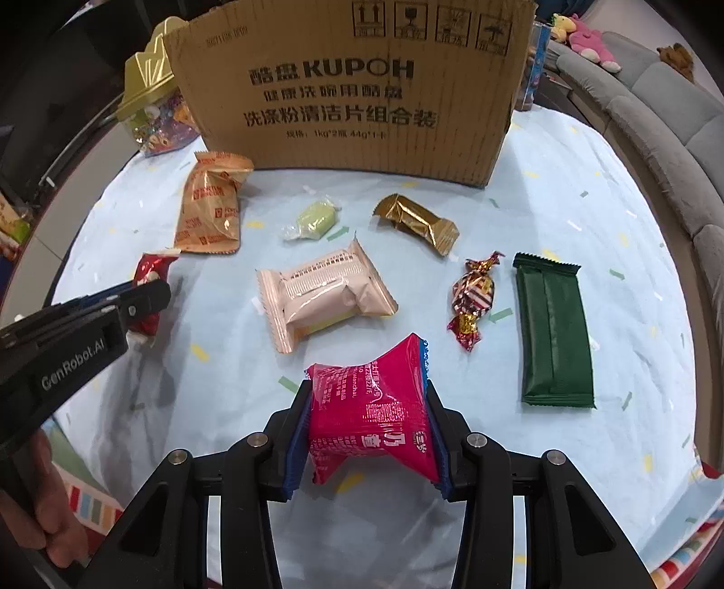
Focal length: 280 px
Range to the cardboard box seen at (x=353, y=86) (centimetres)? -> 13cm
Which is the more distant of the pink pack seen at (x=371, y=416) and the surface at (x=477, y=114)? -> The surface at (x=477, y=114)
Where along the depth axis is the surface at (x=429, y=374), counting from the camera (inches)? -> 5in
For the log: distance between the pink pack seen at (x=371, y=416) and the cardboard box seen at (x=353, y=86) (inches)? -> 7in
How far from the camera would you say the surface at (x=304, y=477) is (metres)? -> 0.12m
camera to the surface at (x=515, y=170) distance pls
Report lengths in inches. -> 8in
